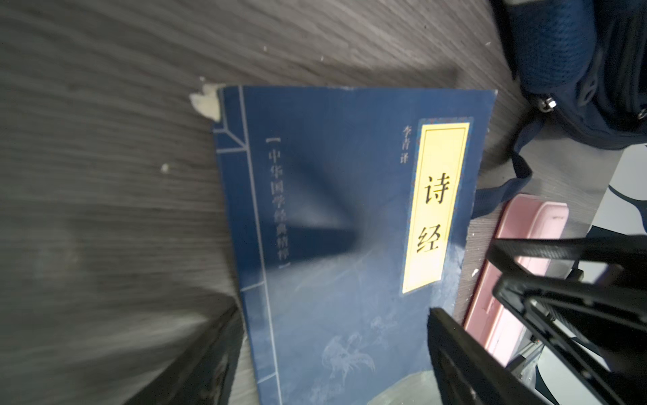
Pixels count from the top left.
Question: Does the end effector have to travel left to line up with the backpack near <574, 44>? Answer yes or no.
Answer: No.

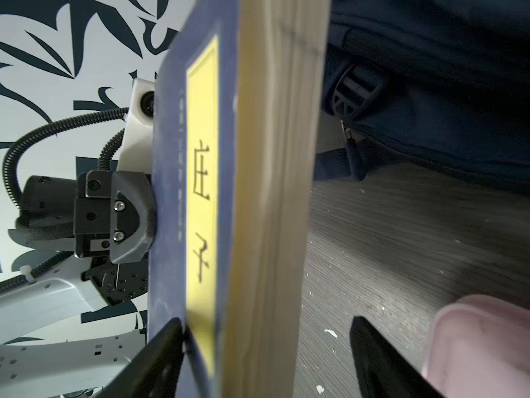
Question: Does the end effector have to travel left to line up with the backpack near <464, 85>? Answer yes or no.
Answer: No.

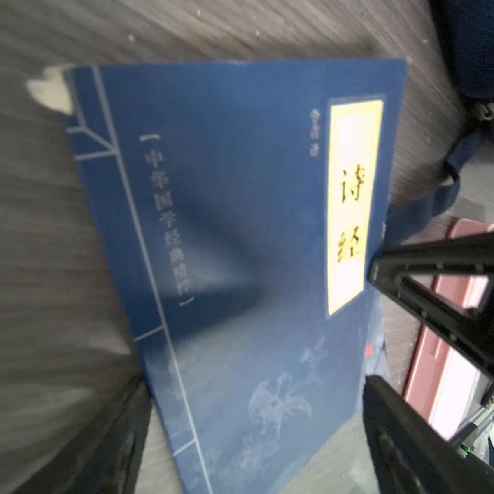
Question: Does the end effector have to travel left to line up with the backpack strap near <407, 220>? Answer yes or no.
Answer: No.

